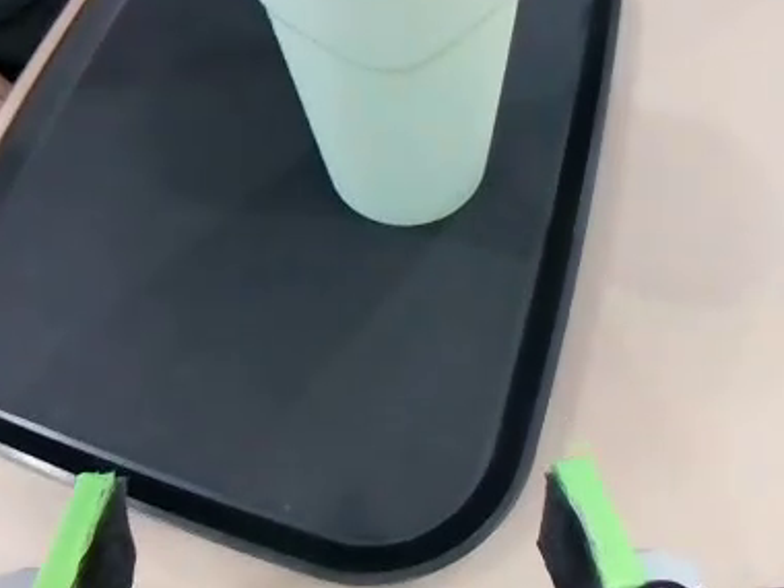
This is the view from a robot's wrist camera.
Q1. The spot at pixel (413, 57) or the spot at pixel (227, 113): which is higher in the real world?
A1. spot at pixel (413, 57)

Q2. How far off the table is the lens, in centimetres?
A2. 26.8

